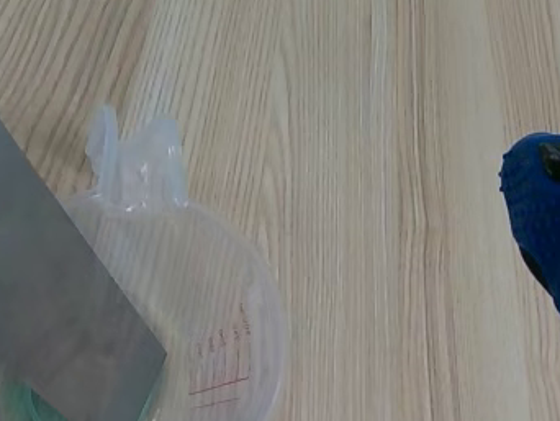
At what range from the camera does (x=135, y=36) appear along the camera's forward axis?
33.6 centimetres

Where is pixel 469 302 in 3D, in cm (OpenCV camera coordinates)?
(10.8, 5.2, 36.8)

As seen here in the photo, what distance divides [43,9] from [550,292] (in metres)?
0.29

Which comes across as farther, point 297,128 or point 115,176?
point 297,128

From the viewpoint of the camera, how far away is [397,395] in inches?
12.82

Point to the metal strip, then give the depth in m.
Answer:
(49, 295), 0.192 m

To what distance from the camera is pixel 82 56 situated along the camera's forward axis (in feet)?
1.04

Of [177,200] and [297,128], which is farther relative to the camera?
[297,128]

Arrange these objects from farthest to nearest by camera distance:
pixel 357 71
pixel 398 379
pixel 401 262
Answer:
pixel 357 71
pixel 401 262
pixel 398 379

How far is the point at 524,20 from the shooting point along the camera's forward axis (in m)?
0.51

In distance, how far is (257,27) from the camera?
1.233 ft

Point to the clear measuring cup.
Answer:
(264, 341)

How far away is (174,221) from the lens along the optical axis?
216 mm

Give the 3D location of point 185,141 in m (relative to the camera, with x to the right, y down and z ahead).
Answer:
(-0.048, -0.035, 0.326)

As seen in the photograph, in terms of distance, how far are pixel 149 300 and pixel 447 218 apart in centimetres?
19.3

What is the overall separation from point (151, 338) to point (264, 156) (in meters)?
0.12

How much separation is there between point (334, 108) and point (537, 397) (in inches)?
7.87

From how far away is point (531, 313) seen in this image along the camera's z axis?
15.18 inches

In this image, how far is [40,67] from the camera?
1.003 ft
